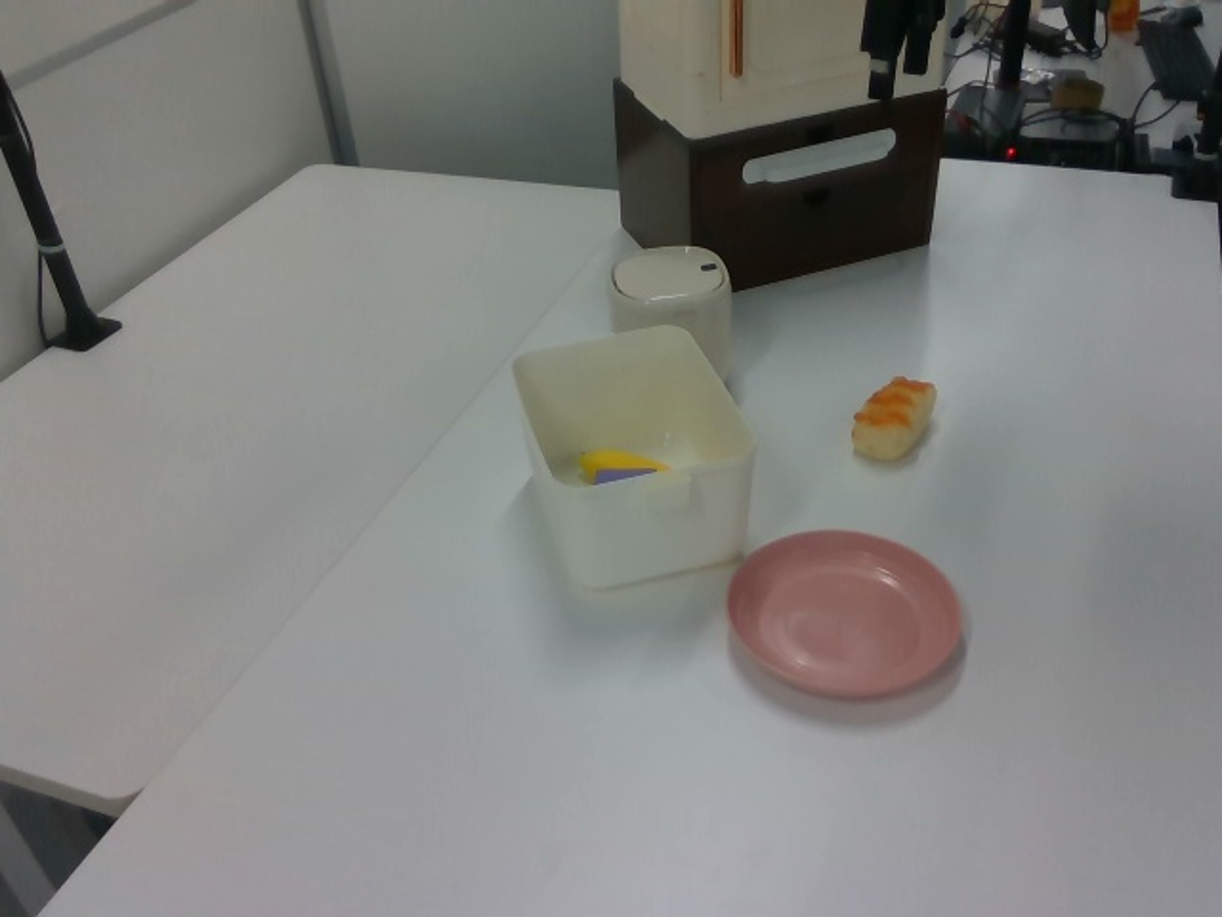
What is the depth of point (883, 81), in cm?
103.6
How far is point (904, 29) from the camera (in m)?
1.018
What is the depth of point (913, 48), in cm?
110.7
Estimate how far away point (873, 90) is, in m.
1.045
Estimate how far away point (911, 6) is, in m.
1.019
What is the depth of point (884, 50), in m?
1.004
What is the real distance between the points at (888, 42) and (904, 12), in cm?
4.6
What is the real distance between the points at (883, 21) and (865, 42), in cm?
2.2
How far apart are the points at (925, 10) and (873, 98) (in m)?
0.103
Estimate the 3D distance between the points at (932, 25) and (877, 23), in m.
0.119
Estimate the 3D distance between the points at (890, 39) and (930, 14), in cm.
9.7
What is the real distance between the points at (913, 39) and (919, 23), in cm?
1.4
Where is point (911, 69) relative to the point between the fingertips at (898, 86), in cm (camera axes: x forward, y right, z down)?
2.9, 2.0, -2.6
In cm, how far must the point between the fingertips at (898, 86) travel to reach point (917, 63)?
4.5
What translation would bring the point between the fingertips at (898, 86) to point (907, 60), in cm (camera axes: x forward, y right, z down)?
2.7, 1.6, -3.4
